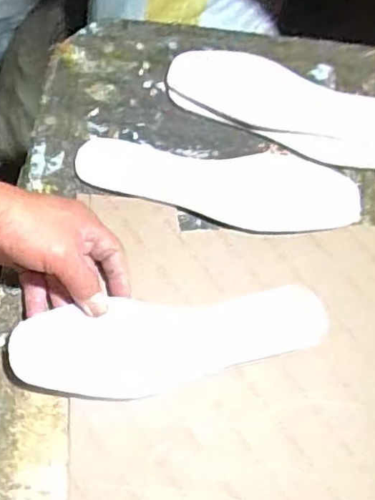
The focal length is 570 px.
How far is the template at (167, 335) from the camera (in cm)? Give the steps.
Edge pixels: (8, 356), (325, 335)
Real span ≈ 25.6 cm
Span in pixels = √((325 - 8)² + (356 - 335)²) = 318 px
Distance = focal length · real span / span in pixels = 570 · 25.6 / 318 = 45.9 cm
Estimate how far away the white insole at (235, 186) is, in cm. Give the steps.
Edge pixels: (76, 175), (360, 199)
Real span ≈ 25.7 cm
Span in pixels = √((360 - 76)² + (199 - 175)²) = 285 px
Distance = focal length · real span / span in pixels = 570 · 25.7 / 285 = 51.4 cm
